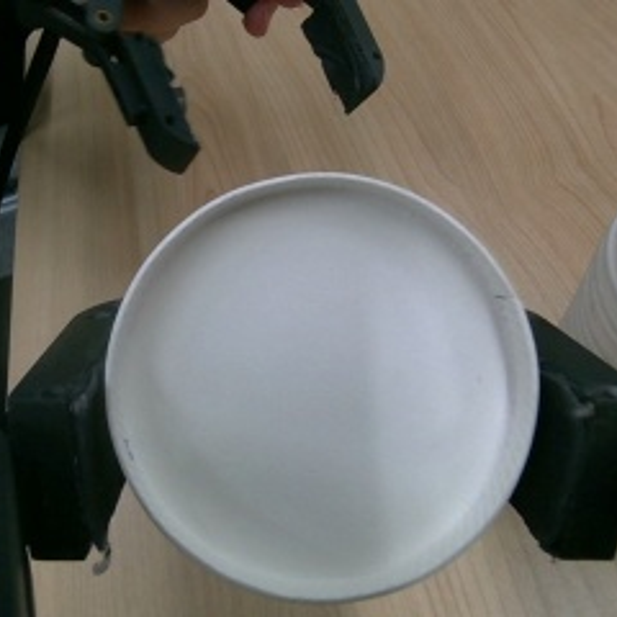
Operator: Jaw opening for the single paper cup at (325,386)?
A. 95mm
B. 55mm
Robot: B
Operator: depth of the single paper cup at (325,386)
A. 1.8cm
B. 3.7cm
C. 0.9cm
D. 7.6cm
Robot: D
